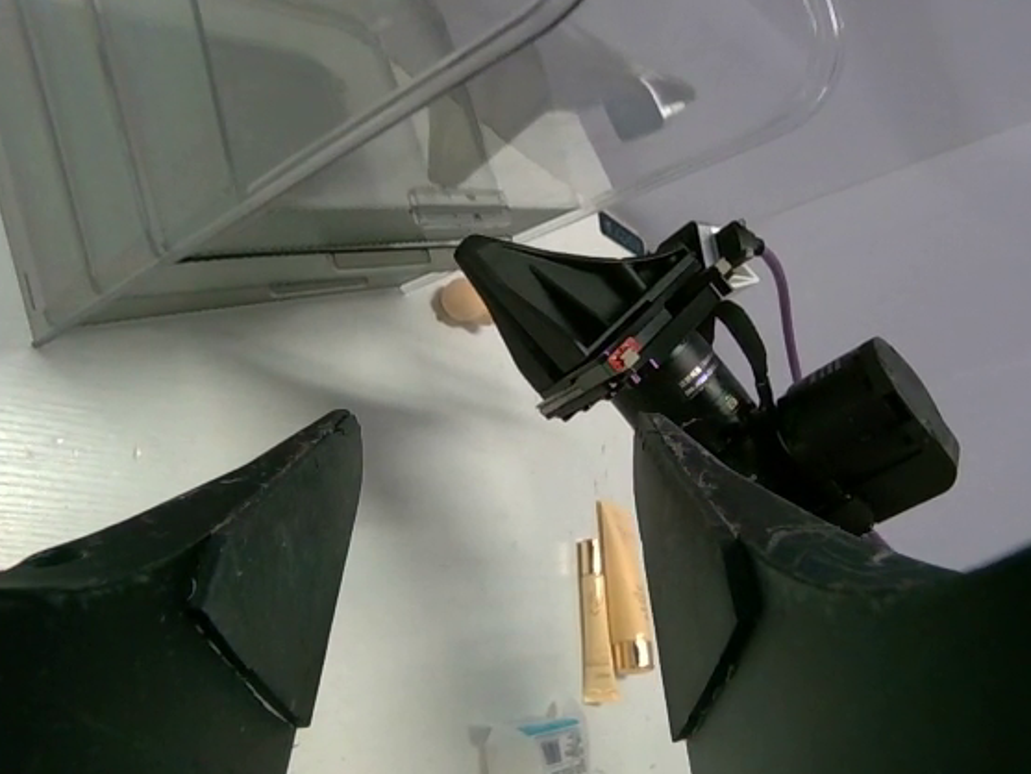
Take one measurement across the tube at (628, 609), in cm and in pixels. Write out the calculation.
Physical size ≈ 14.3 cm
Opposite edges: (617, 506), (635, 673)
Size in the image = √((635 − 617)² + (673 − 506)²) = 168 px
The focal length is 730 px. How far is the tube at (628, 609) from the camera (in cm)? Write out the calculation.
Distance from the camera = focal length × physical size / size in the image = 730 × 14.3 / 168 = 62.1 cm
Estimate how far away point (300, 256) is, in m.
0.326
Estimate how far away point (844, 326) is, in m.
0.803
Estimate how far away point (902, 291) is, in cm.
77.3
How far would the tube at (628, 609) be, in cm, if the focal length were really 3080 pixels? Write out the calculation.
Distance from the camera = focal length × physical size / size in the image = 3080 × 14.3 / 168 = 262.2 cm
